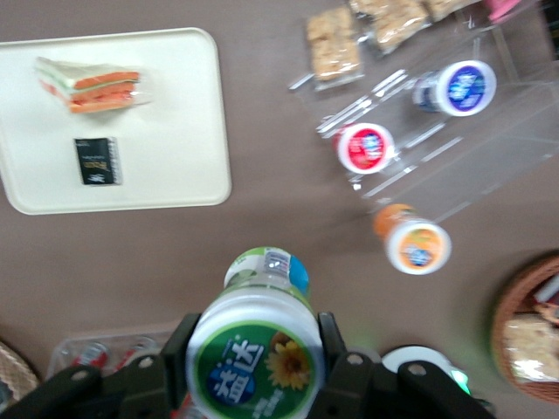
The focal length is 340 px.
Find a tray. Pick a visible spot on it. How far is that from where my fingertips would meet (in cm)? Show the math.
Where the fingertips would meet: at (262, 325), depth ≈ 15.5 cm
Tray: at (171, 137), depth ≈ 53.3 cm
Ahead = object depth - fingertip depth = 53.3 - 15.5 = 37.8 cm
Right of the fingertips ≈ -16.8 cm
Down from the fingertips ≈ -16.9 cm
Straight-line distance = √(ahead² + right² + down²) = √(37.8² + (-16.8)² + (-16.9)²) = 44.7 cm
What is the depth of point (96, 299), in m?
0.621
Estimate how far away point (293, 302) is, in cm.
13.6
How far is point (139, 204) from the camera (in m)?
0.565
